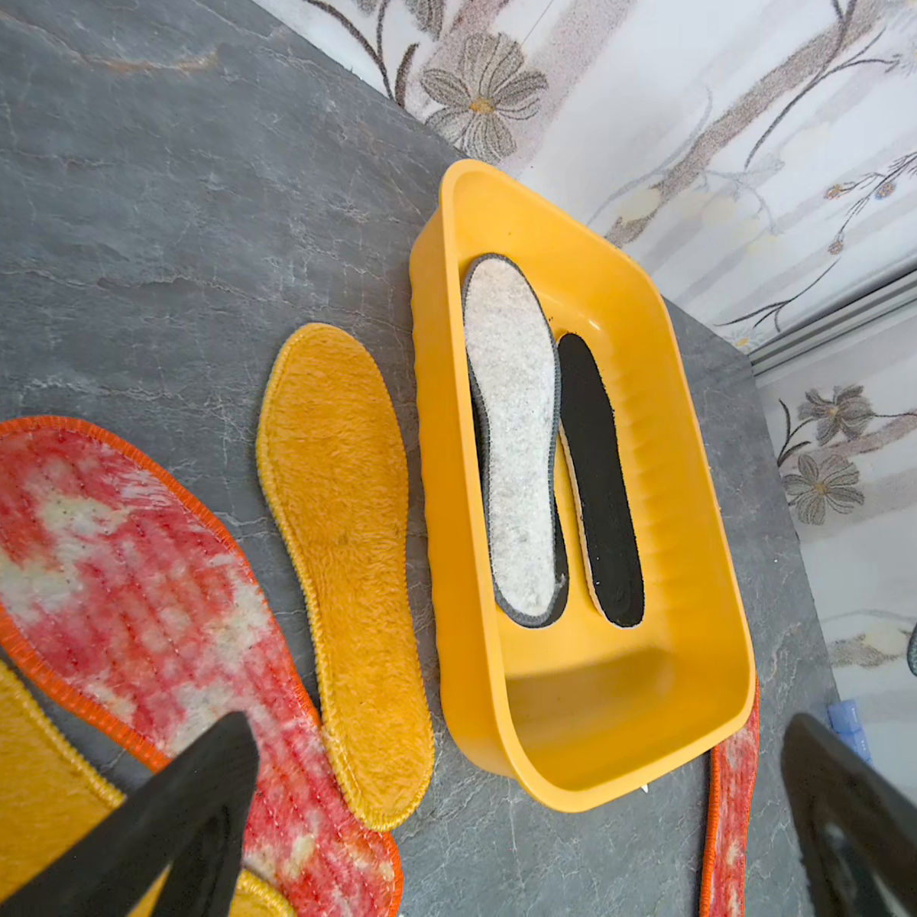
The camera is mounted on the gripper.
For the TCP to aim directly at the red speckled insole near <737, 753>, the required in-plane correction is 18.1 centimeters right and 32.1 centimeters down.
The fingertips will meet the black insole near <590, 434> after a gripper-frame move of 5.4 centimeters right, 8.8 centimeters down and 31.5 centimeters forward.
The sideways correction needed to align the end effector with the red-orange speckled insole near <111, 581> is 15.4 centimeters left.
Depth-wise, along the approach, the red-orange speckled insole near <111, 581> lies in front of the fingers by 8.7 centimeters.
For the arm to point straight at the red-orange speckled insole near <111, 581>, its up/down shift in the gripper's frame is 3.8 centimeters down.
